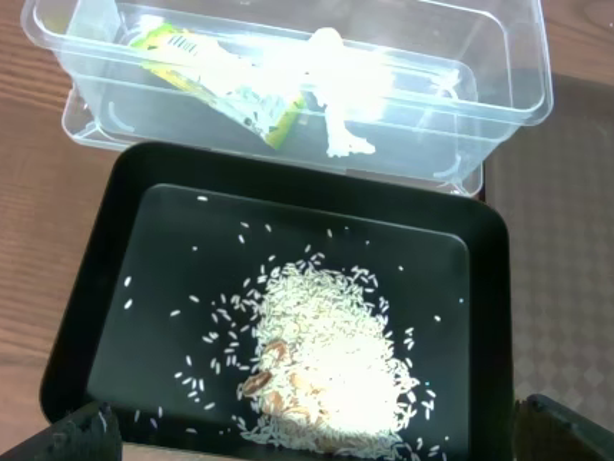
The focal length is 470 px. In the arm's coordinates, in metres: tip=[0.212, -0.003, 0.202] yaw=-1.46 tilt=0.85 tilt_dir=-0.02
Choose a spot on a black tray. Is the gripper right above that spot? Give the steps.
Black tray: at (434, 234)
Spot straight below the gripper: (258, 439)
Gap right in the picture ≈ 0.126 m
Gap up in the picture ≈ 0.148 m
Picture right, in the arm's axes = (cos(yaw), sin(yaw)) = (cos(-1.46), sin(-1.46)) = (0.111, -0.994)
Picture up, in the arm's axes = (-sin(yaw), cos(yaw)) = (0.994, 0.111)
Move = gap right * picture right + gap up * picture up = 0.126 * (0.111, -0.994) + 0.148 * (0.994, 0.111) = (0.161, -0.109) m
Goal = tip + move = (0.212, -0.003) + (0.161, -0.109) = (0.373, -0.112) m
Length of the move = sqrt(0.161^2 + (-0.109)^2) = 0.194 m
Lined up (within 0.02 m)? 0.194 >= 0.02, so no
